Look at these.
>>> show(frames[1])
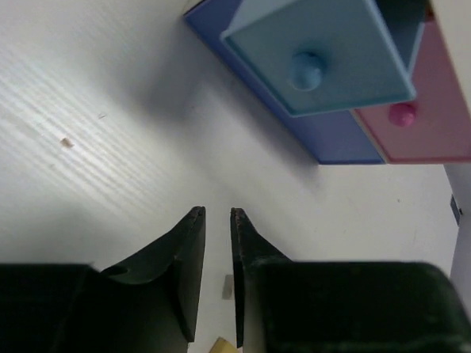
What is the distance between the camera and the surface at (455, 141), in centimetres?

approximately 24.8 centimetres

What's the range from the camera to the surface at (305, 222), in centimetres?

approximately 36.1 centimetres

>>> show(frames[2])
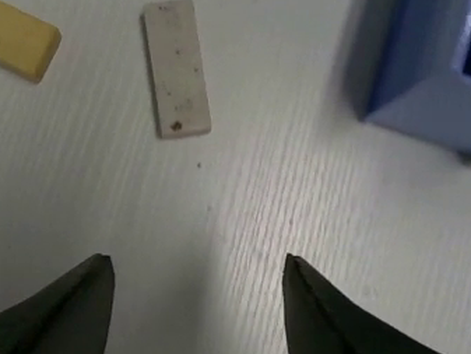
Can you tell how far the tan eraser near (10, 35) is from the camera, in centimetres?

approximately 21.6 centimetres

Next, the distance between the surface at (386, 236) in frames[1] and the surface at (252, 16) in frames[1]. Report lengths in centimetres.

approximately 46.6 centimetres

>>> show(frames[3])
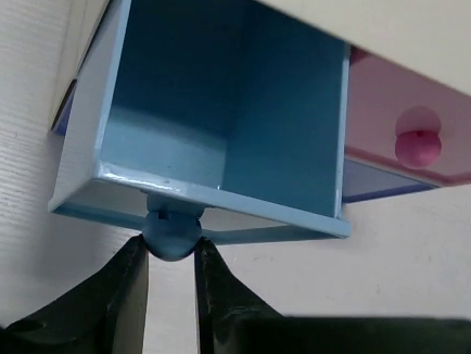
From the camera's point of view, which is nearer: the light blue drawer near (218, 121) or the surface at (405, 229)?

the light blue drawer near (218, 121)

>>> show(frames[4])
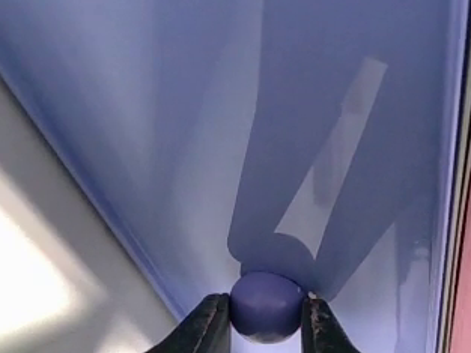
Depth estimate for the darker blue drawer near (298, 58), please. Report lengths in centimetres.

approximately 9.1 centimetres

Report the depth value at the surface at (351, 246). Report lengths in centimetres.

approximately 12.5 centimetres

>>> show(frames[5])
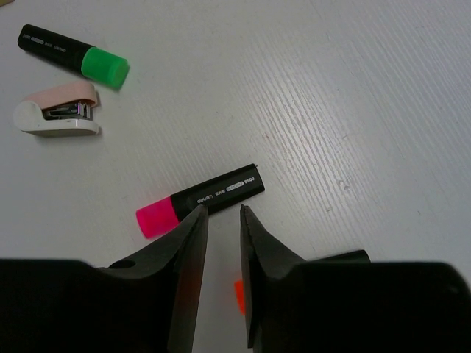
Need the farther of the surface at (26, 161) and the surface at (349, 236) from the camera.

the surface at (26, 161)

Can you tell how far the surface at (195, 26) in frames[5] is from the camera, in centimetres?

approximately 24.9 centimetres

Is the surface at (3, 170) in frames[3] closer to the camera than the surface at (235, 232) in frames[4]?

no

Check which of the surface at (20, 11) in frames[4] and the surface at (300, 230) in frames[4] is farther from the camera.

the surface at (300, 230) in frames[4]

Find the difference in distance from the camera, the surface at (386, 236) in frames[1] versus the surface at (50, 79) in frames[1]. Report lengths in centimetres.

approximately 32.3 centimetres

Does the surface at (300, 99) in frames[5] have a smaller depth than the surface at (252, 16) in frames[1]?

no

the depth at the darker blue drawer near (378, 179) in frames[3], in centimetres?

approximately 27.3 centimetres

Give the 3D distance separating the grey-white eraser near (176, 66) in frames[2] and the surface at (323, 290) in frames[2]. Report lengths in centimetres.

approximately 13.3 centimetres

